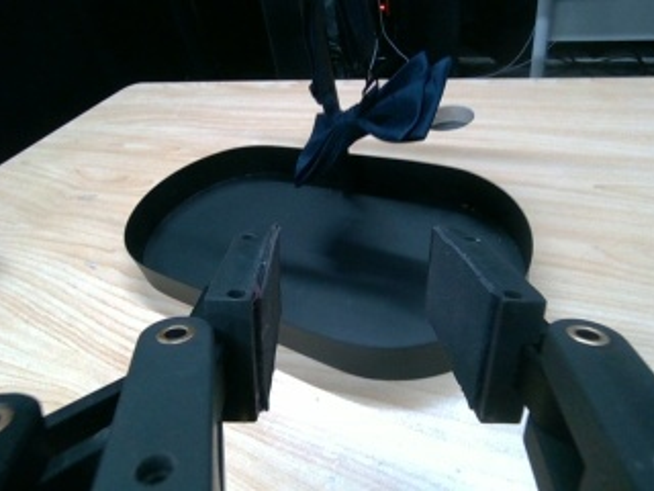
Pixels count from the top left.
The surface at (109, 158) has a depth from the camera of 514mm.
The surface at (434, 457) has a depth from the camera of 198mm.
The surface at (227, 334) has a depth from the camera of 74mm.
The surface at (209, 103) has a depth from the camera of 579mm.
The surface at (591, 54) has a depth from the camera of 1733mm.
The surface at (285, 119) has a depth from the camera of 492mm.
